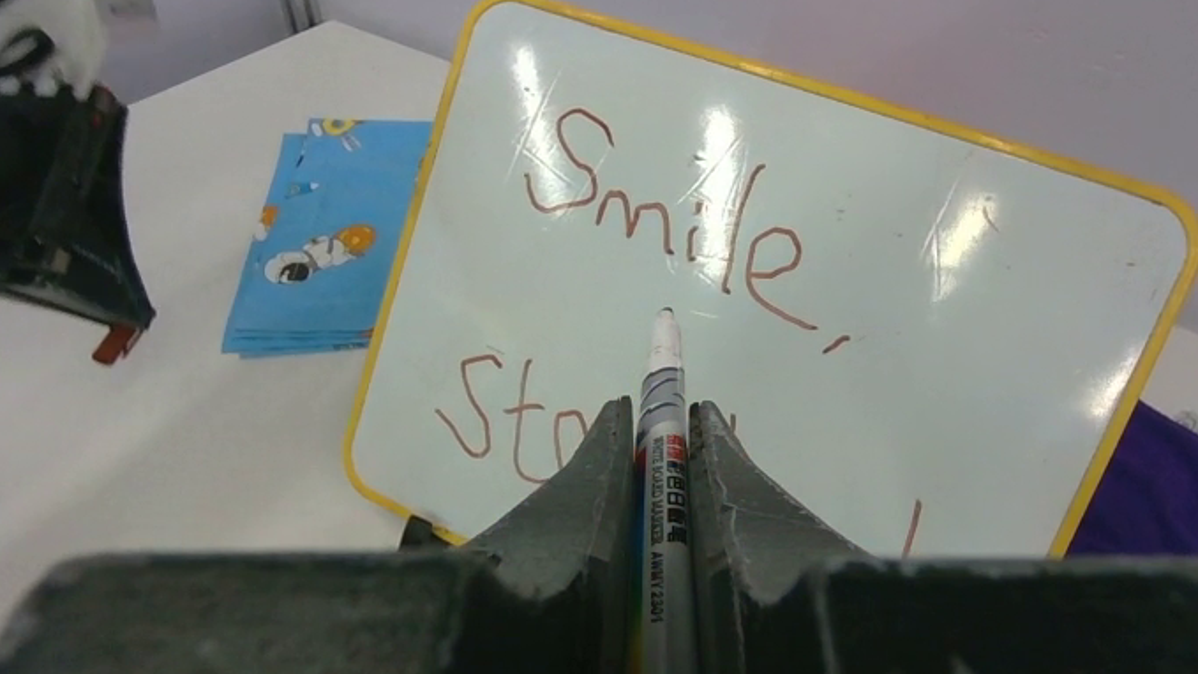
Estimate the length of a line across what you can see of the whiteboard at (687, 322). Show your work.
Real size ≈ 34.4 cm
Endpoints: (404, 236), (1109, 451)
Size in pixels = √((1109 − 404)² + (451 − 236)²) = 737 px
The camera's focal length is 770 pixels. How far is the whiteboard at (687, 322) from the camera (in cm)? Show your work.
Distance = focal length × real size / size in pixels = 770 × 34.4 / 737 = 35.9 cm
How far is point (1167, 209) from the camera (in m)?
0.299
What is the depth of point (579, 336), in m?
0.373
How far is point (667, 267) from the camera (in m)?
0.358
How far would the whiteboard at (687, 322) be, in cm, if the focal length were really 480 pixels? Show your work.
Distance = focal length × real size / size in pixels = 480 × 34.4 / 737 = 22.4 cm
